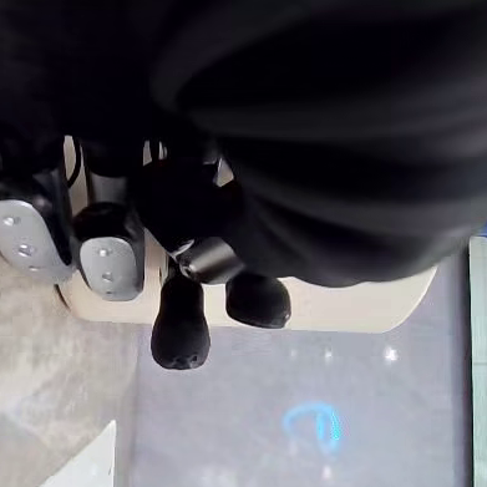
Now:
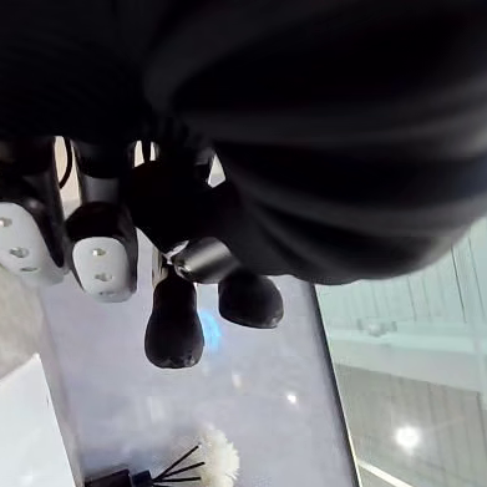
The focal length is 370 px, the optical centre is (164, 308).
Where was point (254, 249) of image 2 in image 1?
on the gripper
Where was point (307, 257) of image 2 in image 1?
on the gripper
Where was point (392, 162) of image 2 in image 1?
on the gripper
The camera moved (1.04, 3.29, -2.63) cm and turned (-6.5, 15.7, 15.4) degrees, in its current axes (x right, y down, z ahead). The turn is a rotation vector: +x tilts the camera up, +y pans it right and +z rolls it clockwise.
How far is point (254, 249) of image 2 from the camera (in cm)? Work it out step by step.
Match in image 1: it moves with the camera, so can't triangulate
Depth by eye ≈ 7.8 cm
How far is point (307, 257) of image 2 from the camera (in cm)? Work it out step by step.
Match in image 1: it moves with the camera, so can't triangulate
Depth by eye ≈ 6.5 cm
